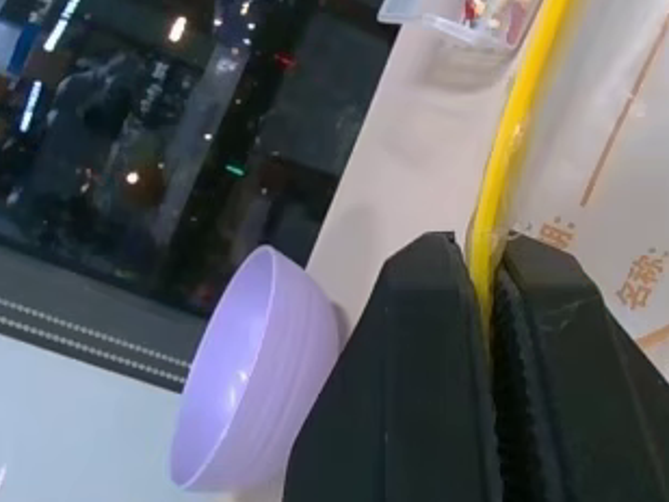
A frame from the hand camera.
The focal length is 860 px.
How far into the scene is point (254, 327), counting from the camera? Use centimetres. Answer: 46.2
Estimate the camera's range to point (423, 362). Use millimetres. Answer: 71
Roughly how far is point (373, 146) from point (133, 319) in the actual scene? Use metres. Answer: 0.348
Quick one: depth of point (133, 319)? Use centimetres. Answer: 76.3
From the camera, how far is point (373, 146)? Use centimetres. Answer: 50.2
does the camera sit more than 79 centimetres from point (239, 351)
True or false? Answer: false
